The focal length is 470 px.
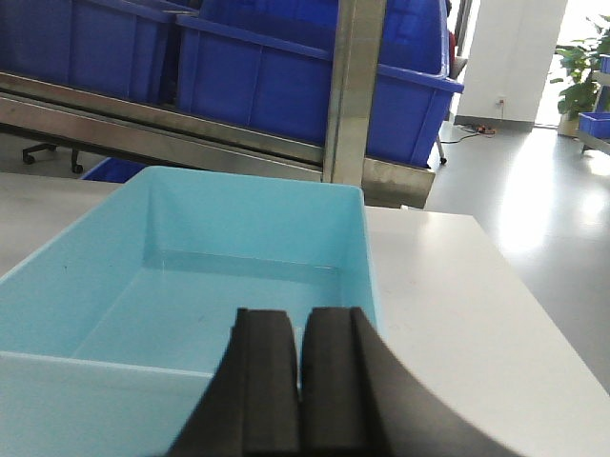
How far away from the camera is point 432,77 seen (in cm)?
75.3

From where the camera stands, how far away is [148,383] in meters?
0.232

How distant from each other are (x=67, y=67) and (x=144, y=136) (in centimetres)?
15.6

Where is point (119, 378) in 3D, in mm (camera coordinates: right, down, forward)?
(-91, 82, 233)

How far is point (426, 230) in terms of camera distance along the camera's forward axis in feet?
2.212

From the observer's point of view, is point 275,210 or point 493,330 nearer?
point 493,330

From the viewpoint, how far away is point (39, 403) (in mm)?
240

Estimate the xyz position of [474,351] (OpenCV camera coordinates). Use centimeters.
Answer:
(15.6, 12.8, 43.6)

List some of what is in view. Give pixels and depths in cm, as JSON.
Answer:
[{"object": "blue box", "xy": [94, 285], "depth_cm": 40.6}]

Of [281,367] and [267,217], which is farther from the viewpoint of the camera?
[267,217]

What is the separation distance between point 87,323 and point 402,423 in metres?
0.385

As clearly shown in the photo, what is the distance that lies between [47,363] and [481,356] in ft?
1.164

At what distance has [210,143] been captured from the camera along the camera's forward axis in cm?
77.1

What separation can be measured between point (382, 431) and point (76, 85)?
2.687 feet

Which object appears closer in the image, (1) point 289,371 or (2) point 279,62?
(1) point 289,371

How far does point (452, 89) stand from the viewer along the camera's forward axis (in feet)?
2.499

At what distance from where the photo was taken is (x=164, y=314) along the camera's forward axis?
43.9cm

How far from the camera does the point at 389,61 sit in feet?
2.948
